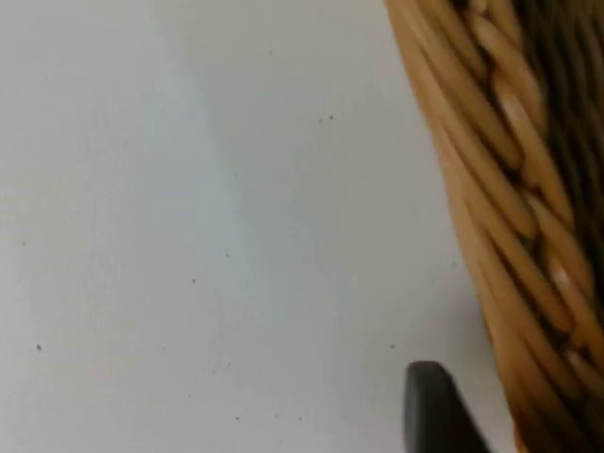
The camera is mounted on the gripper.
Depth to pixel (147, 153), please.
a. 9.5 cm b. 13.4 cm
b
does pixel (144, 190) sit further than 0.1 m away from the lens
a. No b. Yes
b
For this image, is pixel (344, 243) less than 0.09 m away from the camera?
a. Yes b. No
b
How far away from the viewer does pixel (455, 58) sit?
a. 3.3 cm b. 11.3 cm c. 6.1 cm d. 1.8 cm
b
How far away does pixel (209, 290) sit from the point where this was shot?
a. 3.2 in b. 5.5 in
b
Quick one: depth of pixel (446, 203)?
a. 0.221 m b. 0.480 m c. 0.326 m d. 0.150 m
d
